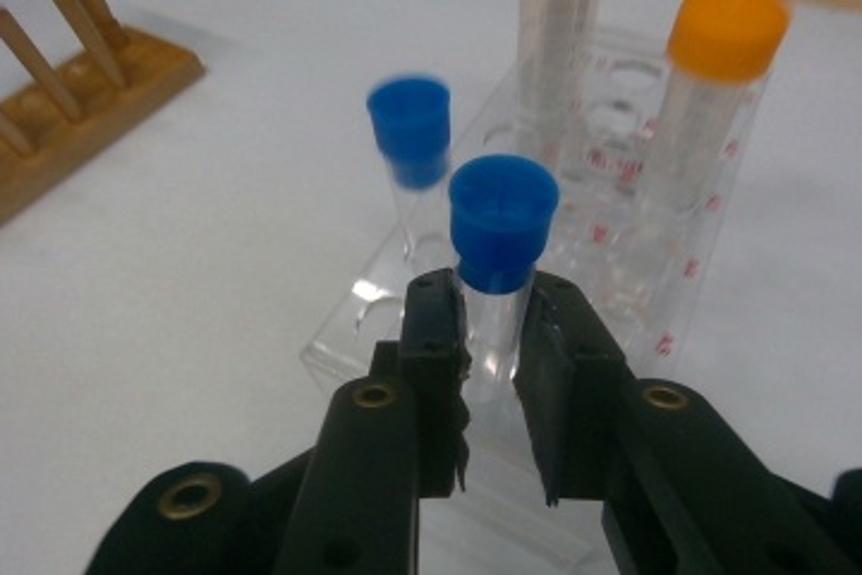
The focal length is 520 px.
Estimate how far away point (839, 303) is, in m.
0.198
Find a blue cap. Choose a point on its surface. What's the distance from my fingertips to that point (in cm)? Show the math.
Where the fingertips would meet: at (478, 317), depth: about 11.2 cm
Blue cap: at (504, 190), depth: about 6.3 cm
Ahead = object depth - fingertip depth = 6.3 - 11.2 = -4.9 cm
Right of the fingertips: about -0.1 cm
Down from the fingertips: about -1.8 cm
Total distance = sqrt(ahead^2 + right^2 + down^2) = sqrt((-4.9)^2 + (-0.1)^2 + (-1.8)^2) = 5.2 cm
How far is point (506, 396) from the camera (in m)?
0.091
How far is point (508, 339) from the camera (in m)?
0.086
